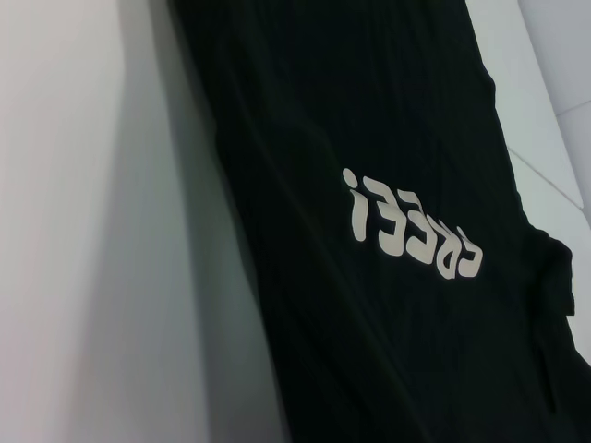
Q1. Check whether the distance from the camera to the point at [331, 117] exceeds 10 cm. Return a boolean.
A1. True

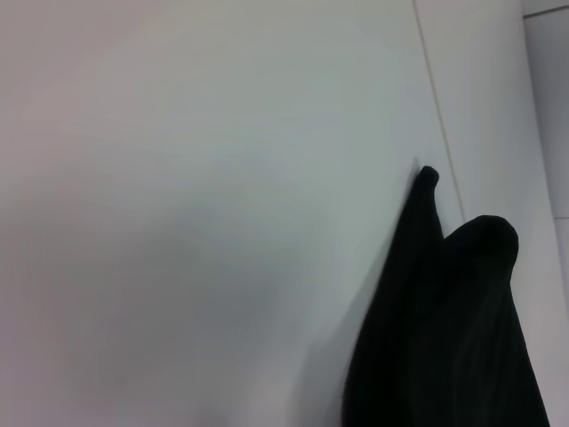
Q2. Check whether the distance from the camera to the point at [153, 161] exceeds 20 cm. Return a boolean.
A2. False

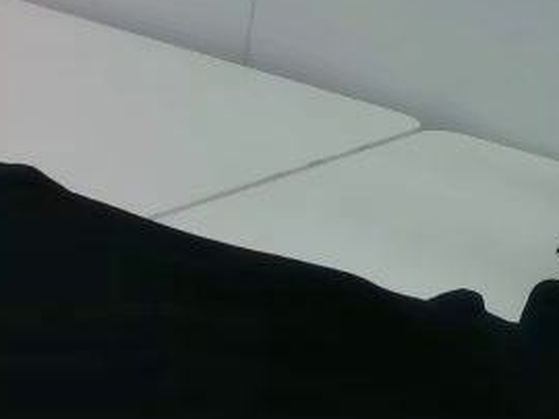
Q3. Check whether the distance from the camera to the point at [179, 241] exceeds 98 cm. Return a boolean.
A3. False

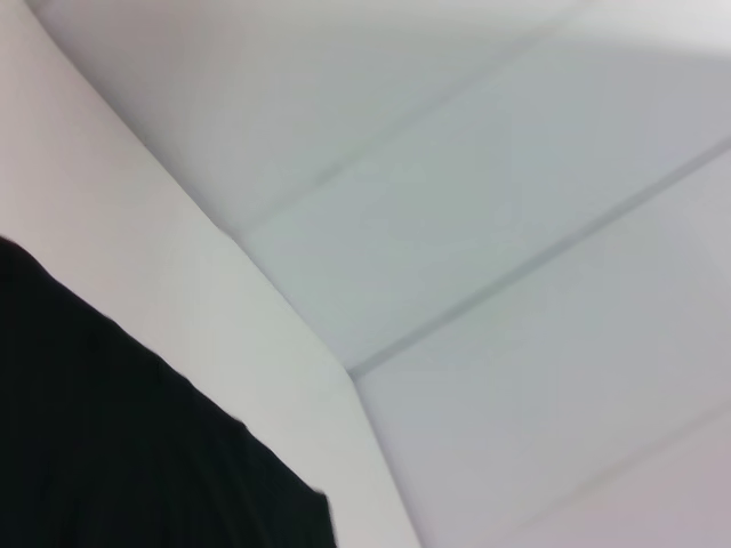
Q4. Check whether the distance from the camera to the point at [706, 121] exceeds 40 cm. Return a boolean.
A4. True

